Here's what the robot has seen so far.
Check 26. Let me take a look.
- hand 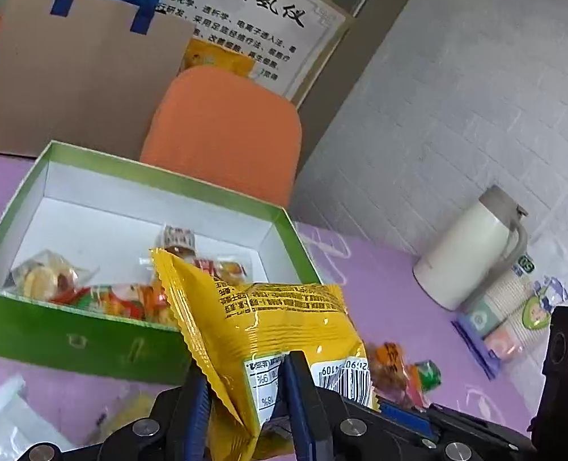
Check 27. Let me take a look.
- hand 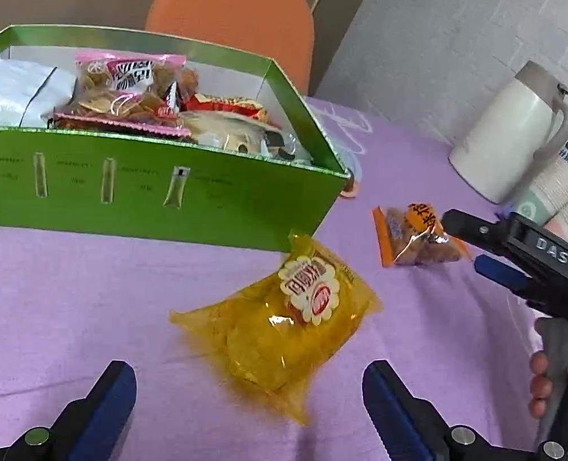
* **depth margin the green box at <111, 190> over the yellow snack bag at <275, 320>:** 1 in
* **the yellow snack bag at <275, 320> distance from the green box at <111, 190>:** 4 in
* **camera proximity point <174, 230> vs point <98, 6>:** point <174, 230>
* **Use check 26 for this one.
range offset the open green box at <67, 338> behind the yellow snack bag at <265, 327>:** 2 in
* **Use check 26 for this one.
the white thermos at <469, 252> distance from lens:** 24 in
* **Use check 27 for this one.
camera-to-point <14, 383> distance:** 4 in
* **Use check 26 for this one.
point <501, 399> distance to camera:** 19 in
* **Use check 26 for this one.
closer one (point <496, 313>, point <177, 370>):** point <177, 370>
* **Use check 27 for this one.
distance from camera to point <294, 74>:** 28 in
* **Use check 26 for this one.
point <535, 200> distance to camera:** 24 in
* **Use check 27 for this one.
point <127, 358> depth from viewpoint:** 6 in
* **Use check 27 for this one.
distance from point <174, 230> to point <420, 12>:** 36 in
